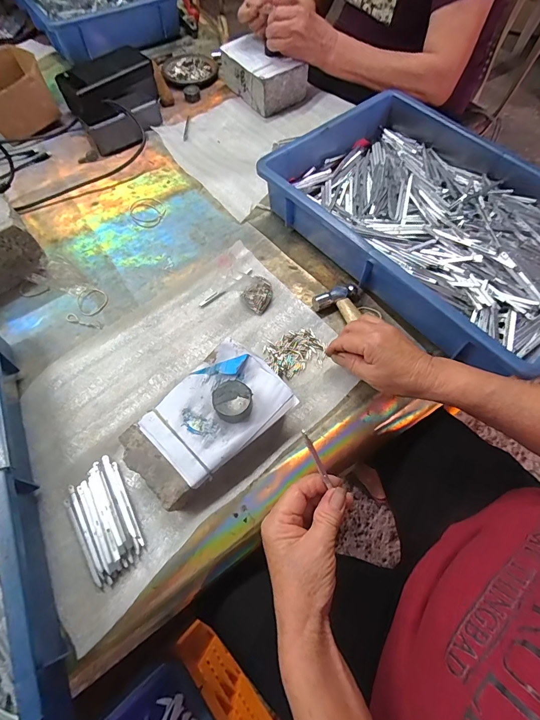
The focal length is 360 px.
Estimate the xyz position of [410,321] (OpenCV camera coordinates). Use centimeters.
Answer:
(17.7, -4.9, 45.0)

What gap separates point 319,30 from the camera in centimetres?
58.3

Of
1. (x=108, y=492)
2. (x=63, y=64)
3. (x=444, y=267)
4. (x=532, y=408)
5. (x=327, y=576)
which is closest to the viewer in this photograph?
(x=327, y=576)

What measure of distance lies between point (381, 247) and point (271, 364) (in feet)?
0.69

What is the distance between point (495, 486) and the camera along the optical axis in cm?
41.7

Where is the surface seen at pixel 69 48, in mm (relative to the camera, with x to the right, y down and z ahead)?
(-388, -601, 689)

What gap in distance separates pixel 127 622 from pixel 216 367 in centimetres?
24.5

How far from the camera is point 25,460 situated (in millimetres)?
372

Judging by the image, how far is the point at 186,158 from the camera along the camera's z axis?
590 millimetres

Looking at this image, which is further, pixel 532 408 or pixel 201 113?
pixel 201 113

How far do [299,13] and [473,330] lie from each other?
0.57 meters

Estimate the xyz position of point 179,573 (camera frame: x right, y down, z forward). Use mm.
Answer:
(-86, 201, 337)

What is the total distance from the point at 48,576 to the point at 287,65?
31.38 inches

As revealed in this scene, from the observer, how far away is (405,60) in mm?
612

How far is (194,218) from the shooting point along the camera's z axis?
21.51 inches

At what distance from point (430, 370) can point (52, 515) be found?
398 millimetres

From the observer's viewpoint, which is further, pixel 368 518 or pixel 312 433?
pixel 368 518

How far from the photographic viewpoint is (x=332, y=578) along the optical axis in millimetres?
272

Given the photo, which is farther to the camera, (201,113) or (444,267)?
(201,113)

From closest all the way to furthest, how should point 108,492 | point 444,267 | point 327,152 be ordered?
point 108,492, point 444,267, point 327,152

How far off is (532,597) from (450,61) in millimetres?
793

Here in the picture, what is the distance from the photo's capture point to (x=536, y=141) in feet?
4.42

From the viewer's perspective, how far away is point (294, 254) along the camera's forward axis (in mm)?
512
